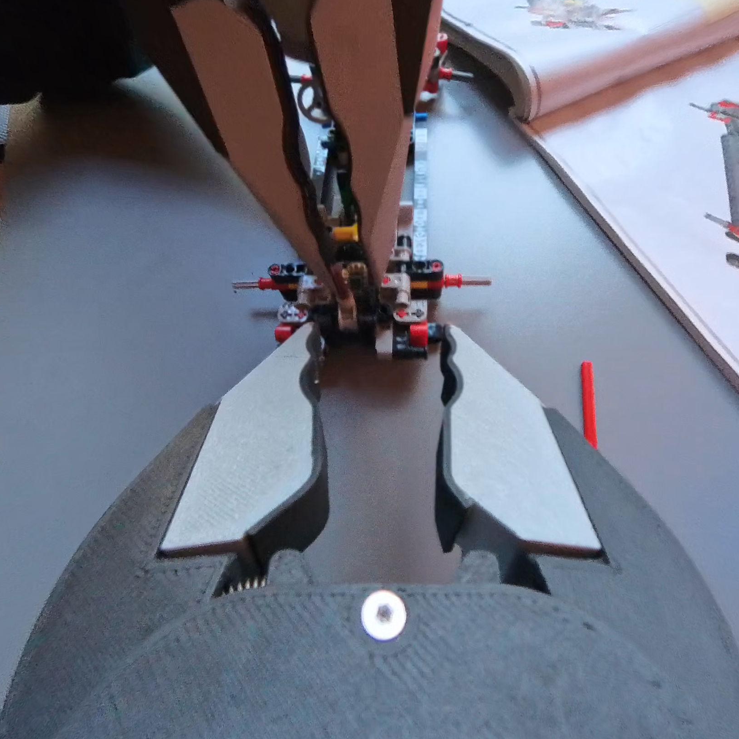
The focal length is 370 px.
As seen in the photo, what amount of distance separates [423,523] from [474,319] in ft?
0.338

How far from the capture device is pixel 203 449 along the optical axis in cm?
8.2

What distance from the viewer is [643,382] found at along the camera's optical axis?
0.167 m

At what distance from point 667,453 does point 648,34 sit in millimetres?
247

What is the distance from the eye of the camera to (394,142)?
123 millimetres

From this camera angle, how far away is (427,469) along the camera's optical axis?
16.6cm

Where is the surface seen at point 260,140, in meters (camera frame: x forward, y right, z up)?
(0.126, -0.036, 0.078)

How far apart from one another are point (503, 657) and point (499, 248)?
19.9cm

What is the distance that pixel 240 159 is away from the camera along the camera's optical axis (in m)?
0.129

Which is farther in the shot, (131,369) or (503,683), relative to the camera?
(131,369)

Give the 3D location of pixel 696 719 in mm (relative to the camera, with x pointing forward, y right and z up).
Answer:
(43, 39, -42)

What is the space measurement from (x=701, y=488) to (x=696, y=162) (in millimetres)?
184

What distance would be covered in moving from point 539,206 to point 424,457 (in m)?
0.161

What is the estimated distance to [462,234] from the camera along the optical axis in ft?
0.693

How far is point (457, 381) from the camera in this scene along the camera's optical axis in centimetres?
10.1

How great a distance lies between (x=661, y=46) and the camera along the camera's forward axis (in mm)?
214

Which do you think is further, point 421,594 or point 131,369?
point 131,369

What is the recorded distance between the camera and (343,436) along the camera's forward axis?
17.7 cm

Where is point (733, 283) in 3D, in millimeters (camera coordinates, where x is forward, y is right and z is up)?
(174, 181, 42)
